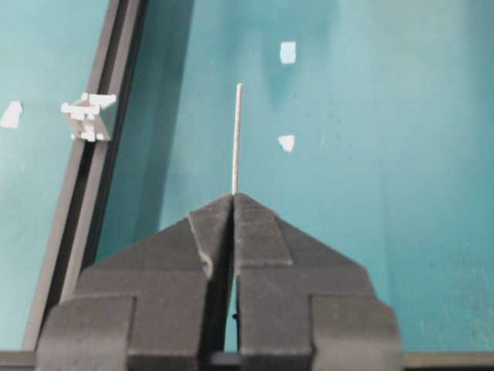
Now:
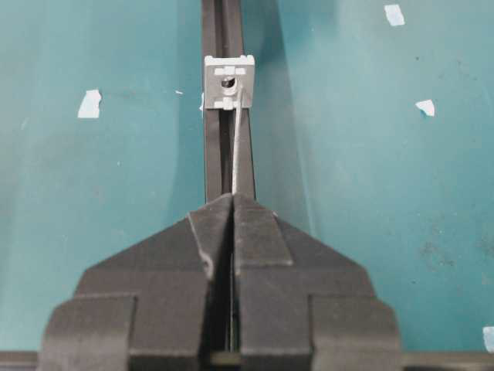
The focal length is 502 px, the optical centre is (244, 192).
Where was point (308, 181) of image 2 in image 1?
[167, 198]
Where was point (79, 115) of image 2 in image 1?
[2, 124]
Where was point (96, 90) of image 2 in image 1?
[18, 102]
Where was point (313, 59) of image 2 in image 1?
[204, 90]
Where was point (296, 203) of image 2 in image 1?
[152, 215]
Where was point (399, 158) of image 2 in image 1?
[249, 186]
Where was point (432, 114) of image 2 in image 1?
[289, 149]
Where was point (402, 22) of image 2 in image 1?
[292, 61]
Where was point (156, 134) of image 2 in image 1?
[57, 146]
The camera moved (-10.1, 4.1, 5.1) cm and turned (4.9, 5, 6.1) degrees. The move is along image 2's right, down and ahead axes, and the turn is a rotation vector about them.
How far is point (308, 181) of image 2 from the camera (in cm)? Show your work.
Match in image 1: (167, 198)
Lens distortion: small
Corrected for the turn = (167, 198) rotated by (-4.9, -5, -6.1) degrees = (124, 252)
Disparity in x = 124 - 308 = -184 px
Pixels from centre = 124 - 244 = -120 px
Depth = (focal length * move right - pixels from centre * move ahead) / disparity = (502 * (-10.1) - (-120) * 5.1) / (-184) = (-5070.2 - (-612)) / (-184) = -4458.2 / (-184) = 24.2 cm
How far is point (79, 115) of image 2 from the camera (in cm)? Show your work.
Match in image 1: (2, 124)
Lens distortion: small
Corrected for the turn = (2, 124) rotated by (-4.9, -5, -6.1) degrees = (-57, 195)
Disparity in x = -57 - 79 = -136 px
Pixels from centre = -57 - 244 = -301 px
Depth = (focal length * move right - pixels from centre * move ahead) / disparity = (502 * (-10.1) - (-301) * 5.1) / (-136) = (-5070.2 - (-1535.1)) / (-136) = -3535.1 / (-136) = 26.0 cm
